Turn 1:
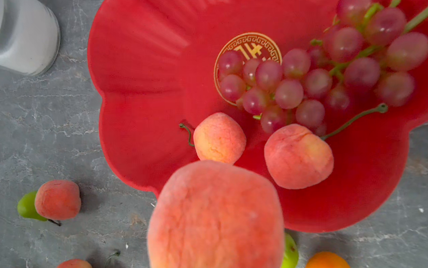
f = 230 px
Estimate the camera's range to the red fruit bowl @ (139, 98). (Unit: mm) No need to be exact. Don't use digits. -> Two hundred ten millimetres.
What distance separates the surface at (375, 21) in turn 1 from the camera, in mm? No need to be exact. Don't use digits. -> One hundred thirty-four millimetres.
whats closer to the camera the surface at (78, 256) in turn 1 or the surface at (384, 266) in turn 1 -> The surface at (384, 266) in turn 1.
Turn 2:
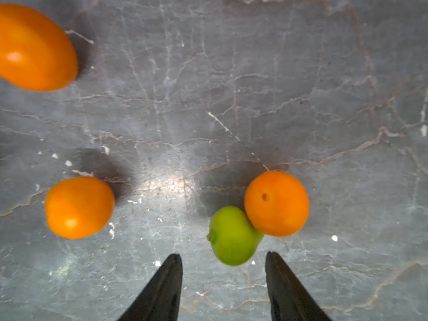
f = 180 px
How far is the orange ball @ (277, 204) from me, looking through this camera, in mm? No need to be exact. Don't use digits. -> Eighty-four millimetres.
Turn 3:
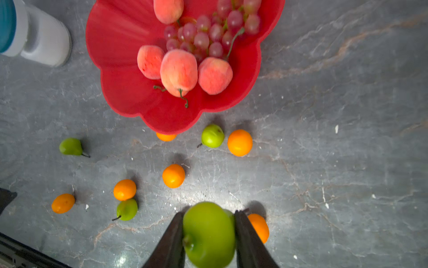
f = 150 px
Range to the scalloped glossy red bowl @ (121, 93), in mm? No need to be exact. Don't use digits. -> Two hundred fifteen millimetres.
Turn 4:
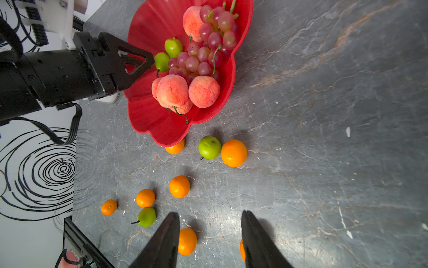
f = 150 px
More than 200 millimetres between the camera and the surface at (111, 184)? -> Yep.
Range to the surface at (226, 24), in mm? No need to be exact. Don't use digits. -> One hundred sixty-three millimetres.
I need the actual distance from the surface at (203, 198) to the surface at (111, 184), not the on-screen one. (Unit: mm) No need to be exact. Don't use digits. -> Three hundred one millimetres.
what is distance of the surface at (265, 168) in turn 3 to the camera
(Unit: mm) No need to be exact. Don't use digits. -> Two hundred four millimetres.
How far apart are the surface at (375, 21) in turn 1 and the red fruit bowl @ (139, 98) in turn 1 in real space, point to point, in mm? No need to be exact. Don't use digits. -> One hundred seventy-seven millimetres.
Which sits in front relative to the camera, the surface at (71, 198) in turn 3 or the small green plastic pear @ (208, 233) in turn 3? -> The small green plastic pear @ (208, 233) in turn 3.
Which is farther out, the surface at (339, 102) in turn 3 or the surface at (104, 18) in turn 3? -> The surface at (104, 18) in turn 3.
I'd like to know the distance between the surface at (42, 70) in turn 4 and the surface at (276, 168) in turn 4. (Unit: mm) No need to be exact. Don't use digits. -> Two hundred eighty millimetres.
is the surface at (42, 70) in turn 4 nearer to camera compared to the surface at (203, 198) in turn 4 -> Yep.
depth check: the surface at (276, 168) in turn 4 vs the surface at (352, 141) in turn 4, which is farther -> The surface at (276, 168) in turn 4.
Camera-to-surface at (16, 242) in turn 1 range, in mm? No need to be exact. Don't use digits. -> Two hundred eighty-four millimetres.
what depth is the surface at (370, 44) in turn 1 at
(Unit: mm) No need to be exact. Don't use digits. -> One hundred thirty-seven millimetres.
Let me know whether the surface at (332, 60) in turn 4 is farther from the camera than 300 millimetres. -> Nope.
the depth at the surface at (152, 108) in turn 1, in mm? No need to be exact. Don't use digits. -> Two hundred thirteen millimetres.
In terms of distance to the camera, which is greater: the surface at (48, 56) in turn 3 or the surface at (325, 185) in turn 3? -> The surface at (48, 56) in turn 3.
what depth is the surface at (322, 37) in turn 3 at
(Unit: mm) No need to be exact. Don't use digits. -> One hundred seventy-nine millimetres.
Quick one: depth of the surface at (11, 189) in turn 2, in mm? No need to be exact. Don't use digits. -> One hundred twenty-nine millimetres.
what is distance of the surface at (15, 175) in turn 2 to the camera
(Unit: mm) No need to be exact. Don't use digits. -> One hundred twenty-five millimetres.
